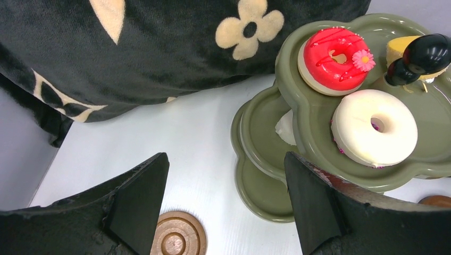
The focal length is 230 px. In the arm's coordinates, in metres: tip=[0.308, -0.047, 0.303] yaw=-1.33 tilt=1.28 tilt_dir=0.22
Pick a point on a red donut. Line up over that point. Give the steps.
Red donut: pixel (335, 62)
Spot straight below the gripper: (221, 200)
Offset right in the picture ≈ 0.100 m
Offset up in the picture ≈ 0.092 m
Picture right, in the arm's axes = (cos(yaw), sin(yaw)) = (cos(-1.33), sin(-1.33)) = (0.238, -0.971)
Picture up, in the arm's axes = (-sin(yaw), cos(yaw)) = (0.971, 0.238)
Move = offset right × picture right + offset up × picture up = 0.100 × (0.238, -0.971) + 0.092 × (0.971, 0.238) = (0.113, -0.075) m
Goal = tip + move = (0.308, -0.047) + (0.113, -0.075) = (0.421, -0.122) m
Distance to move = √(0.113² + (-0.075)²) = 0.136 m
Lined up before the move (within 0.02 m)? 0.136 ≥ 0.02, so no
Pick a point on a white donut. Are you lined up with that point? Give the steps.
White donut: pixel (379, 148)
Spot straight below the gripper: (221, 200)
Offset right in the picture ≈ 0.124 m
Offset up in the picture ≈ 0.014 m
Picture right, in the arm's axes = (cos(yaw), sin(yaw)) = (cos(-1.33), sin(-1.33)) = (0.238, -0.971)
Picture up, in the arm's axes = (-sin(yaw), cos(yaw)) = (0.971, 0.238)
Move = offset right × picture right + offset up × picture up = 0.124 × (0.238, -0.971) + 0.014 × (0.971, 0.238) = (0.043, -0.117) m
Goal = tip + move = (0.308, -0.047) + (0.043, -0.117) = (0.351, -0.164) m
Distance to move = √(0.043² + (-0.117)²) = 0.125 m
Lined up (within 0.02 m)? 0.125 ≥ 0.02, so no
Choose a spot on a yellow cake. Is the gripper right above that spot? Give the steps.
Yellow cake: pixel (397, 45)
Spot straight below the gripper: (221, 200)
Offset right in the picture ≈ 0.170 m
Offset up in the picture ≈ 0.120 m
Picture right, in the arm's axes = (cos(yaw), sin(yaw)) = (cos(-1.33), sin(-1.33)) = (0.238, -0.971)
Picture up, in the arm's axes = (-sin(yaw), cos(yaw)) = (0.971, 0.238)
Move = offset right × picture right + offset up × picture up = 0.170 × (0.238, -0.971) + 0.120 × (0.971, 0.238) = (0.157, -0.137) m
Goal = tip + move = (0.308, -0.047) + (0.157, -0.137) = (0.465, -0.184) m
Distance to move = √(0.157² + (-0.137)²) = 0.208 m
Lined up (within 0.02 m)? 0.208 ≥ 0.02, so no
